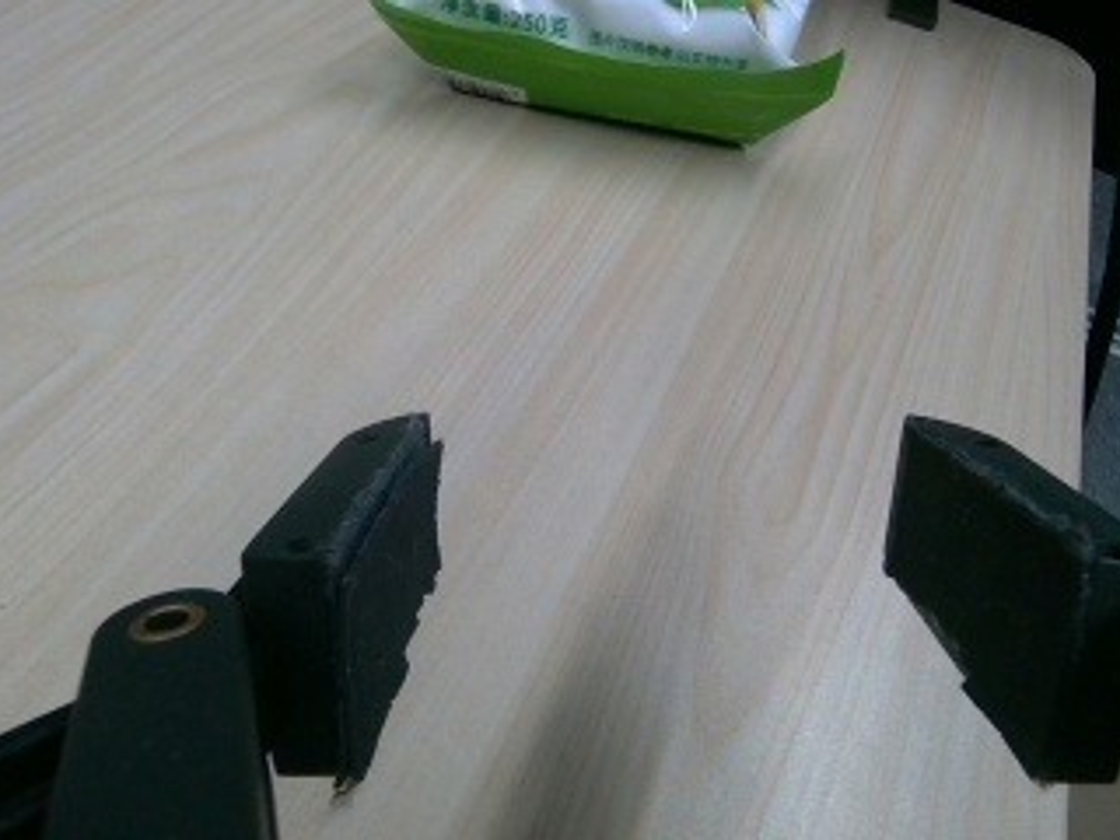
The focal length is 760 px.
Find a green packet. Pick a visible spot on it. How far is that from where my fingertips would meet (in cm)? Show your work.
Where the fingertips would meet: at (663, 470), depth ≈ 11.4 cm
Green packet: at (719, 89), depth ≈ 22.0 cm
Ahead = object depth − fingertip depth = 22.0 − 11.4 = 10.6 cm
Right of the fingertips ≈ 2.5 cm
Down from the fingertips ≈ -10.3 cm
Distance = √(ahead² + right² + down²) = √(10.6² + 2.5² + (-10.3)²) = 15.0 cm
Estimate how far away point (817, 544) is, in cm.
17.2
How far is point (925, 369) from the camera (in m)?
0.21
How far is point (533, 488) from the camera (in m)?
0.17
